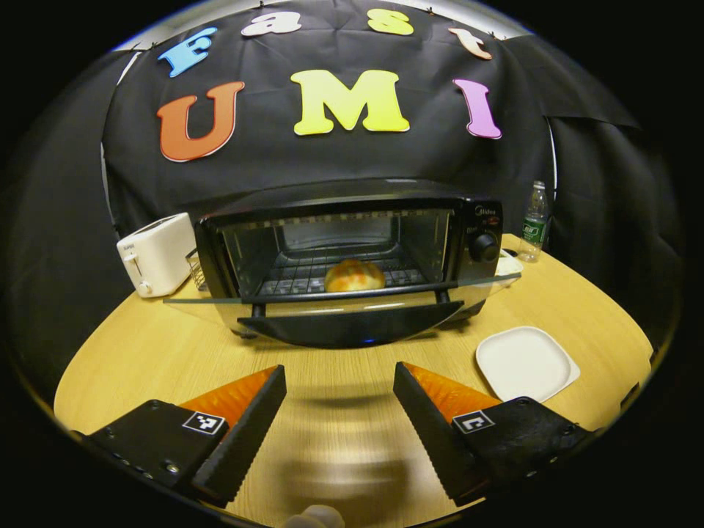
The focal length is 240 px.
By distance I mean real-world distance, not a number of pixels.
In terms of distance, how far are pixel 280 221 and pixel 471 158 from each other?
656 millimetres

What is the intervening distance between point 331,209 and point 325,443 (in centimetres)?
23.7

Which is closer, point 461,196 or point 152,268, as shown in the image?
point 461,196

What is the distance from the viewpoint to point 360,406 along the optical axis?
0.187 metres

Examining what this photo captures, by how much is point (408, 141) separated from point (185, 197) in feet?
2.078

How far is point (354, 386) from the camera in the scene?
8.28 inches

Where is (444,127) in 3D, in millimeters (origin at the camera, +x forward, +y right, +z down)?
(534, 271, -448)

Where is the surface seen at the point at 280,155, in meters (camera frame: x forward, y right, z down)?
(0.512, -0.177, -0.313)

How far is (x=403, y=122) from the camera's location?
0.521 m

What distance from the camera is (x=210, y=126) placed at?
1.452 ft

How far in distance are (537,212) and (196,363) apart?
67.4 centimetres

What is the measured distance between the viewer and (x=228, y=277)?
8.63 inches

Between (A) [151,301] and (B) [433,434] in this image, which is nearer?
(B) [433,434]

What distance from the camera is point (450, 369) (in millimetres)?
218

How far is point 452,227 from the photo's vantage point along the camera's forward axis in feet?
0.698

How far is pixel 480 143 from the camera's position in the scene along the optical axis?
0.559 m

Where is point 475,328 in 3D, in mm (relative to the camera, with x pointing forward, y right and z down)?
(274, 167, 97)

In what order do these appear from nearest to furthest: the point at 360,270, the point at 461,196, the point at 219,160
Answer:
the point at 461,196 → the point at 360,270 → the point at 219,160

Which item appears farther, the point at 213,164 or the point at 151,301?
the point at 213,164

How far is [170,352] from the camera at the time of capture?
23.7 cm

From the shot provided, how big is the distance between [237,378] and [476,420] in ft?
0.816

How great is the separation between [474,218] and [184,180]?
2.225ft

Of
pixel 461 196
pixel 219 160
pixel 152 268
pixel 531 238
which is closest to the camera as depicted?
pixel 461 196
